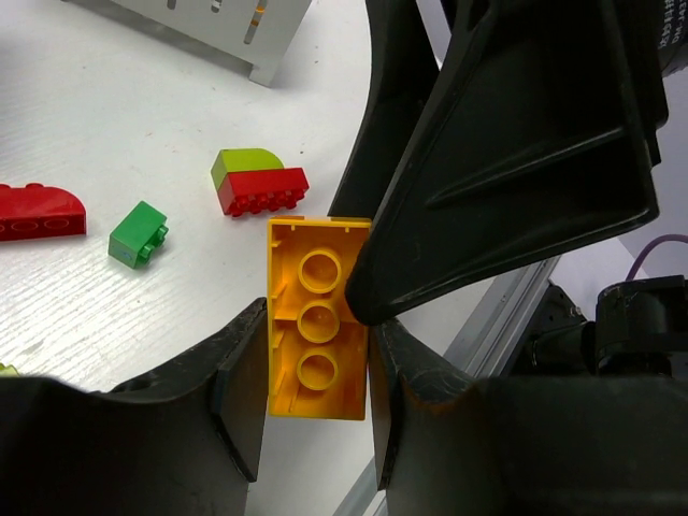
What's the distance to the yellow brick @ column 317, row 344 from the camera position? Use a full sentence. -> The yellow brick @ column 317, row 344 appears at a camera distance of 5.2 in.
How far does the surface at column 667, row 58 sit from the yellow brick @ column 317, row 344? Use a full sentence. -> The yellow brick @ column 317, row 344 and the surface at column 667, row 58 sit about 5.3 in from each other.
Estimate, in the real 3D scene, the distance from the surface at column 543, row 194 to the surface at column 360, row 181. Reply in plain English. -> Straight-line distance, the surface at column 543, row 194 to the surface at column 360, row 181: 2.6 in.
Where along the depth axis is the surface at column 624, row 295, counting from the camera? Use a full sentence. -> In camera coordinates, the surface at column 624, row 295 has a depth of 13.3 in.
Compare the surface at column 352, row 127 with the surface at column 216, row 464: which one is closer to the camera? Use a full sentence. -> Of the two, the surface at column 352, row 127 and the surface at column 216, row 464, the one nearest the camera is the surface at column 216, row 464.
Tell me the distance from the camera to the surface at column 360, row 181. Use a full sentence. -> The estimated depth of the surface at column 360, row 181 from the camera is 6.3 in.
Distance of the surface at column 667, row 58 from the lens? Use a full sentence. -> The surface at column 667, row 58 lies at roughly 4.8 in from the camera.
Which is the more distant of the surface at column 543, row 194 and the surface at column 350, row 391? Use a full sentence. -> Checking the surface at column 543, row 194 against the surface at column 350, row 391, the farther from the camera turns out to be the surface at column 350, row 391.
